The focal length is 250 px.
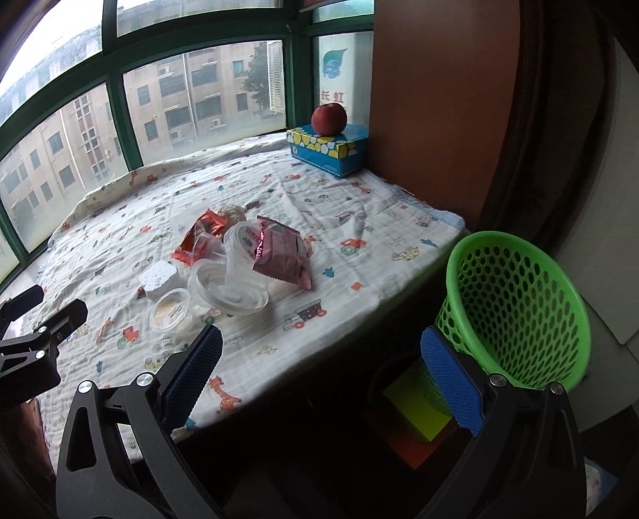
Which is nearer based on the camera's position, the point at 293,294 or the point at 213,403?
the point at 213,403

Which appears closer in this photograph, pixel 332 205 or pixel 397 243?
pixel 397 243

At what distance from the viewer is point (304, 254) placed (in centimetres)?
35.1

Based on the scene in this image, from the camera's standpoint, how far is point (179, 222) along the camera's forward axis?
45.9 cm

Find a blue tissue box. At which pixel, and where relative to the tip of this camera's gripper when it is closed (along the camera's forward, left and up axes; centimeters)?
[329, 149], offset (39.1, -1.6, 28.1)

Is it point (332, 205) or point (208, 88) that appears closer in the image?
point (332, 205)

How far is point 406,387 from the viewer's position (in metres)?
0.38

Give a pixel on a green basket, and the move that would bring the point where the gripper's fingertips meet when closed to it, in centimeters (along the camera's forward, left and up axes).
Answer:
[515, 303], offset (21.7, -35.8, -4.8)

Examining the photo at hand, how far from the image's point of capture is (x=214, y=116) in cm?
68.1

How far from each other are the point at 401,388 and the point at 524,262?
1.019ft

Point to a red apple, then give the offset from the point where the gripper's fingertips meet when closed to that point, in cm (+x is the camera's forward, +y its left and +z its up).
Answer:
(329,118), offset (38.2, -1.7, 36.3)

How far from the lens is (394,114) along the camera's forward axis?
1.391 feet

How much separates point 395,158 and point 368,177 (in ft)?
0.27

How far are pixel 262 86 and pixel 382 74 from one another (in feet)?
1.73

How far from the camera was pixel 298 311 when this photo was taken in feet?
0.97

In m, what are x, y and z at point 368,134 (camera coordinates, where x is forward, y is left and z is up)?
(0.540, -0.114, 0.301)

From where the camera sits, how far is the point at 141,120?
52.3cm

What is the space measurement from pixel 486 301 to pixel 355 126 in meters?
0.54

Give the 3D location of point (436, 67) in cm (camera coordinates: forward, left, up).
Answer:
(29.1, -19.6, 32.4)

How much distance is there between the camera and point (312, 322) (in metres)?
0.28
